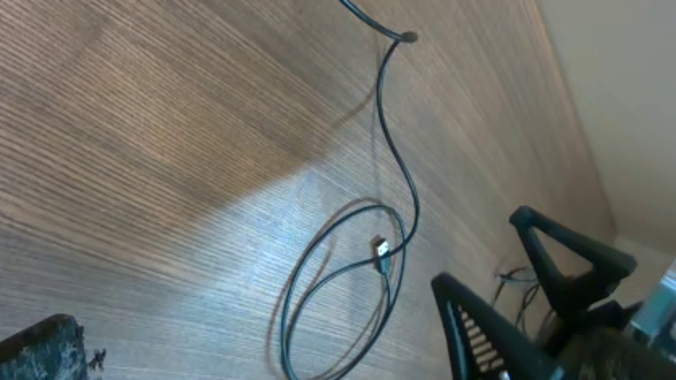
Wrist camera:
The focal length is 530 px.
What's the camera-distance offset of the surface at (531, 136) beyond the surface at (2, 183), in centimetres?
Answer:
Approx. 39.1 cm.
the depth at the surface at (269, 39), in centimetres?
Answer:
Approx. 29.6 cm.
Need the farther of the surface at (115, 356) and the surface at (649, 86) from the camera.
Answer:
The surface at (649, 86).
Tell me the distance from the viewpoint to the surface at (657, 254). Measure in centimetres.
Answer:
Approx. 105.4 cm.
